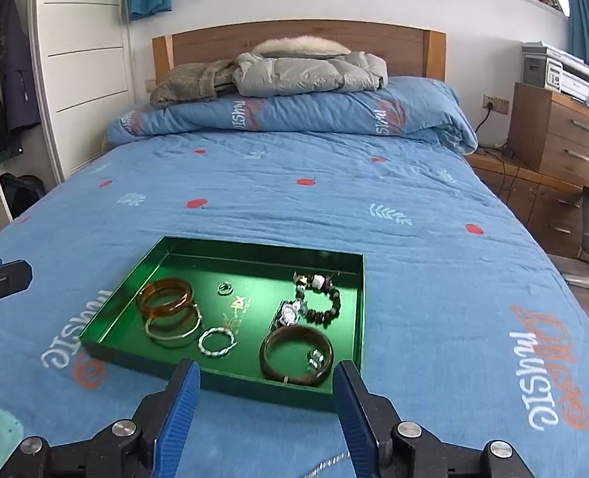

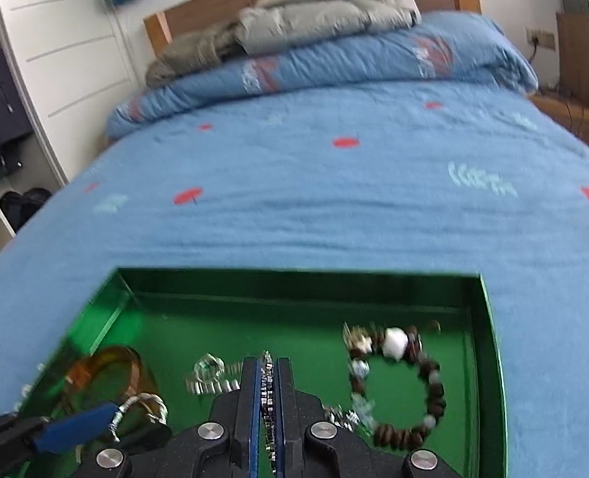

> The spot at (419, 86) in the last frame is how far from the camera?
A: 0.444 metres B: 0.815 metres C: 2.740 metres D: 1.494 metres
B
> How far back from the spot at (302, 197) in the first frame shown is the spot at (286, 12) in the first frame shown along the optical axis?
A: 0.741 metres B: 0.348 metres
A
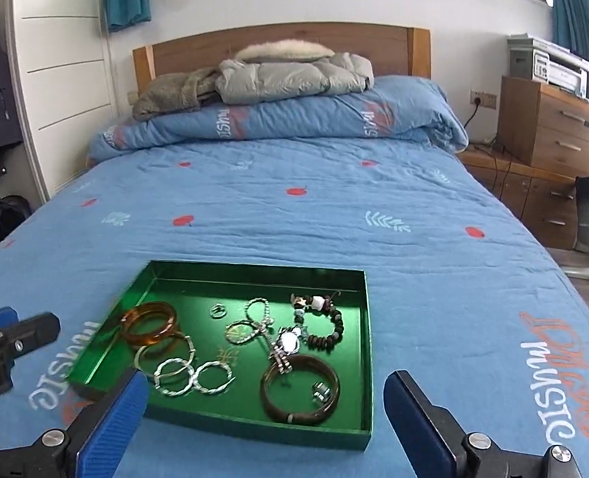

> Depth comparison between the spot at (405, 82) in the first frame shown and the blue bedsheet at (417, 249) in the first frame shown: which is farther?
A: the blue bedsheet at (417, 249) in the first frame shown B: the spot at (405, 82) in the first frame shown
B
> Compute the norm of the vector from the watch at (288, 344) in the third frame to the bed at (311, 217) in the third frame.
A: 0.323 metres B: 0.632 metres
A
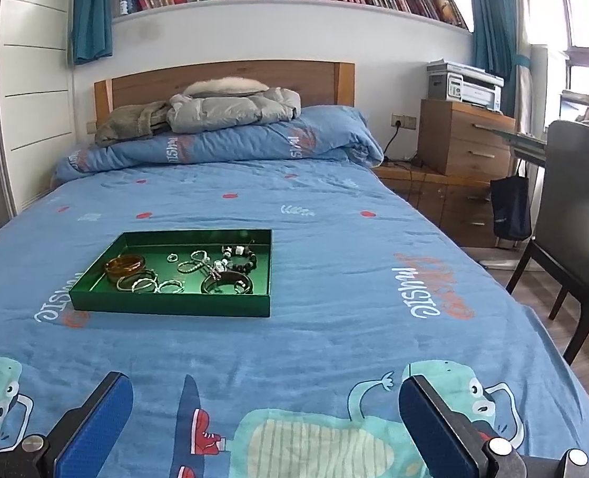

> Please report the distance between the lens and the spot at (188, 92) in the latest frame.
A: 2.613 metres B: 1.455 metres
B
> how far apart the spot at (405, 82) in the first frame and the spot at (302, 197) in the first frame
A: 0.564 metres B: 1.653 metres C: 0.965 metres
C
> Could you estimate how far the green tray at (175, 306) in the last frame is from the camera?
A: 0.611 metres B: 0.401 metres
B
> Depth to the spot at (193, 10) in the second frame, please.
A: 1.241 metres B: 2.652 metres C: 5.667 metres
A
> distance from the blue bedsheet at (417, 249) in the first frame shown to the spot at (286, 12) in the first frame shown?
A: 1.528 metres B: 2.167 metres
A
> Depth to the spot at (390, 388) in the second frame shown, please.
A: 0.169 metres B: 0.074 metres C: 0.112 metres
A
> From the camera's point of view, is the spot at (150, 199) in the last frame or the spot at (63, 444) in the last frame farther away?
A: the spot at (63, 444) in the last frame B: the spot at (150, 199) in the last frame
B
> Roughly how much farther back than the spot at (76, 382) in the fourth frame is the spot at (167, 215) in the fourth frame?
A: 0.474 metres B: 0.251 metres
A
